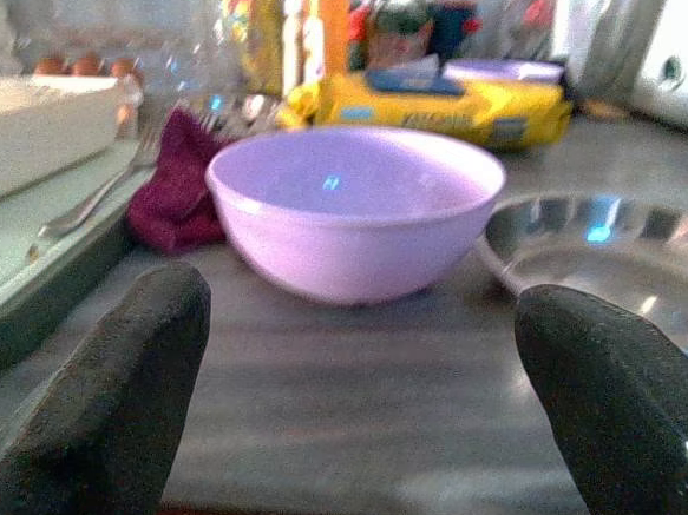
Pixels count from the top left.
> Which of the purple bowl near (353,206) and the spot at pixel (13,301) is at the front, depth-wise? Tell me briefly.
It's the spot at pixel (13,301).
> Could you estimate how far the spot at pixel (218,418) is from the camera? Answer in centimeters. Round it. Tell me briefly.
Estimated at 17 centimeters.
> what depth is the spot at pixel (548,79) at
Answer in centimeters. Round it. Tell me briefly.
Depth: 55 centimeters.
> Of the spot at pixel (264,456) and the spot at pixel (172,449), which sits deeper in the scene? Tell me briefly.
I'd go with the spot at pixel (264,456).
> How much distance separates the camera from the spot at pixel (242,357)? Answer in centimeters. Round it. Tell me briefly.
Close to 20 centimeters.
> For this image, is the spot at pixel (319,426) less than 9 centimeters away from the camera? Return a boolean.
False
> If you stretched a string from the spot at pixel (13,301) straight to the purple bowl near (353,206), how long would it be? Answer in centimeters. Round it. Tell me briefly.
Best guess: 17 centimeters.
> Judging from the image, how far is the spot at pixel (172,449) from the spot at pixel (264,456)? Answer in centimeters. Round it. Tell me briefly.
I'd say 8 centimeters.
